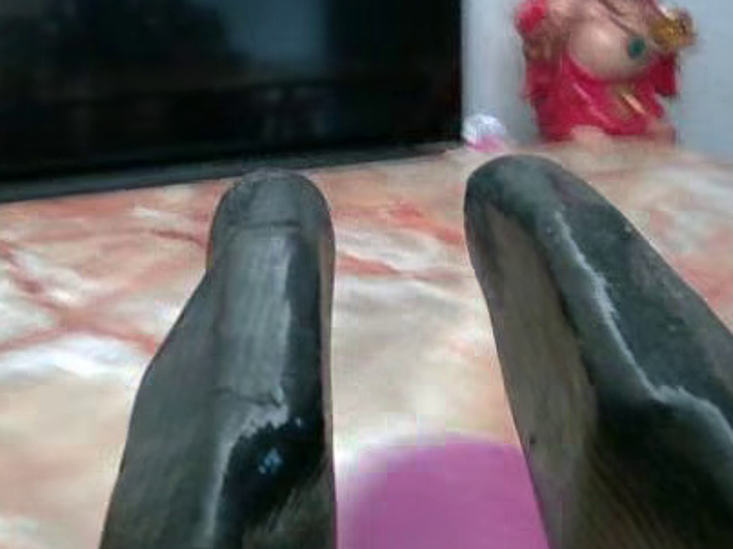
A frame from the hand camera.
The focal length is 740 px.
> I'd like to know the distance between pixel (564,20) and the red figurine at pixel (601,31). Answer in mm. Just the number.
62
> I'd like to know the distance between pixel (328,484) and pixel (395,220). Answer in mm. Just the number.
597
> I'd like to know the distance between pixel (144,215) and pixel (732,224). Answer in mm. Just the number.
537
